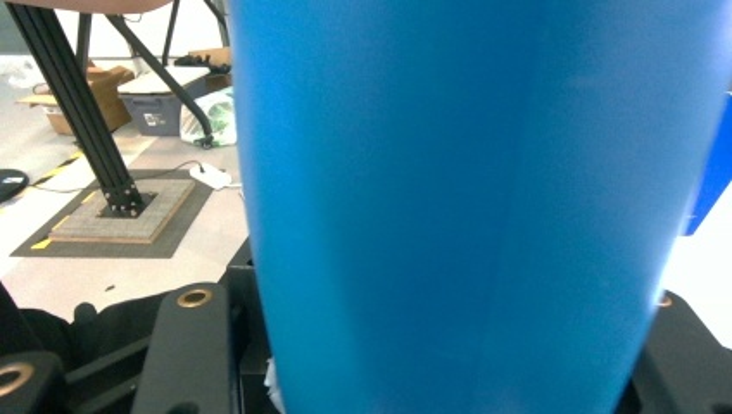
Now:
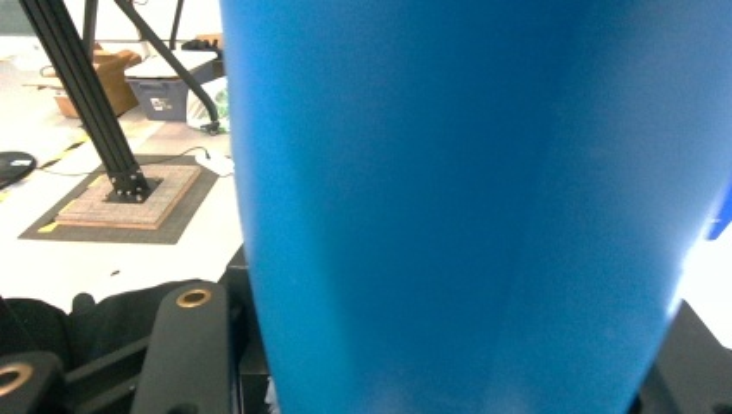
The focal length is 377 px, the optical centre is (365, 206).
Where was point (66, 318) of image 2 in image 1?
[69, 326]
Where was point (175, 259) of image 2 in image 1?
[170, 273]
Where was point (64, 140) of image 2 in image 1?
[57, 157]
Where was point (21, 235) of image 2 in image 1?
[13, 252]
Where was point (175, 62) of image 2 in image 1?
[168, 78]
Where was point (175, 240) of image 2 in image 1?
[170, 254]
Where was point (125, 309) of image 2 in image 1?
[125, 315]
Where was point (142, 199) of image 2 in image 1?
[136, 213]
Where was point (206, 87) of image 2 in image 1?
[199, 101]
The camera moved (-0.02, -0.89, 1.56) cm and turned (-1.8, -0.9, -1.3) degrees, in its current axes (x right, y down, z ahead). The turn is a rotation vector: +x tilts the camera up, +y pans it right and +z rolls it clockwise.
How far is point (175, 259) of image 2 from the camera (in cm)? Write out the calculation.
Match in image 1: (170, 273)
Lens distortion: small
With the camera's turn undone = (170, 273) rotated by (1.8, 0.9, 1.3) degrees = (177, 256)
Shift in y = 256 − 259 = -3 px, too small to triangulate
Depth by eye ≈ 134.5 cm
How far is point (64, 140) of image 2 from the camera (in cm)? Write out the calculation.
Match in image 1: (57, 157)
Lens distortion: small
With the camera's turn undone = (57, 157) rotated by (1.8, 0.9, 1.3) degrees = (67, 139)
Shift in x = 67 − 64 = 3 px, too small to triangulate
Depth by eye ≈ 216.3 cm
